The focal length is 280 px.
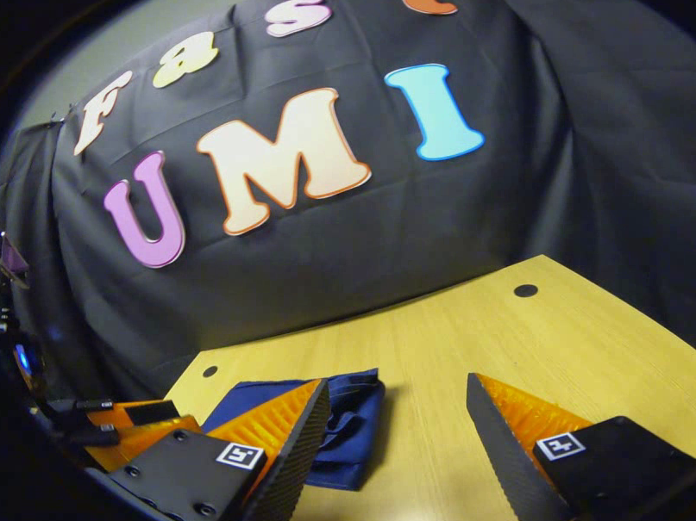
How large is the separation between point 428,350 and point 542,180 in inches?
23.31

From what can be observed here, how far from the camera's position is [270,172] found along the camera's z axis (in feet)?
2.01

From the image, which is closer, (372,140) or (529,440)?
(529,440)

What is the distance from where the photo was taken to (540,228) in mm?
629

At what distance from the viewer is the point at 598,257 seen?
1.998 ft

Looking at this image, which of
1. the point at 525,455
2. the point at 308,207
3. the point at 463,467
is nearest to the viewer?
the point at 525,455

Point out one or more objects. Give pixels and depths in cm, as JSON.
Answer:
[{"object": "jeans", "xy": [351, 426], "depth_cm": 31.0}]

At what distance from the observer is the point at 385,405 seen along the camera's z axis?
401 millimetres

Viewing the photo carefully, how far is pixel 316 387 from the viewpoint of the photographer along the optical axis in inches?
5.57

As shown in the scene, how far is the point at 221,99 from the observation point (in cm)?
55.9

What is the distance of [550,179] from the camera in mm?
587

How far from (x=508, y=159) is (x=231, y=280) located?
2.636 ft

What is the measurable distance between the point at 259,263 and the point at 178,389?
53.0 centimetres

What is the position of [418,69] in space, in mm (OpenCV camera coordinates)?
(152, -563, 534)

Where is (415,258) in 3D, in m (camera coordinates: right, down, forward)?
(0.166, -0.005, 0.670)

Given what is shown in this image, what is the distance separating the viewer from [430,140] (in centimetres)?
58.7

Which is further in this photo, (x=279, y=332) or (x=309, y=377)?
(x=279, y=332)

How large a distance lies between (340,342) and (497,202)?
1.846 feet
